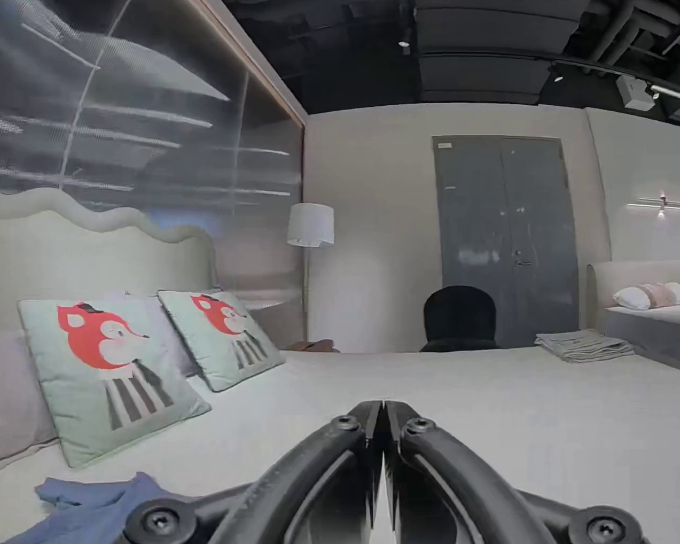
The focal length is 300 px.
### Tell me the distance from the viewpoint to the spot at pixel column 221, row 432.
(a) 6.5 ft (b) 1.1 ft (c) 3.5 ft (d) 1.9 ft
(d)

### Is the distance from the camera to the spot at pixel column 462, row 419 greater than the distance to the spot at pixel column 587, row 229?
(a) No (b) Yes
(a)

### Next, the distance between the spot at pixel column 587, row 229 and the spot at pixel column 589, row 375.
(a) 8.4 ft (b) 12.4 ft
(a)

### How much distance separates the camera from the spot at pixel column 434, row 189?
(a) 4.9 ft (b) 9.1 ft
(b)

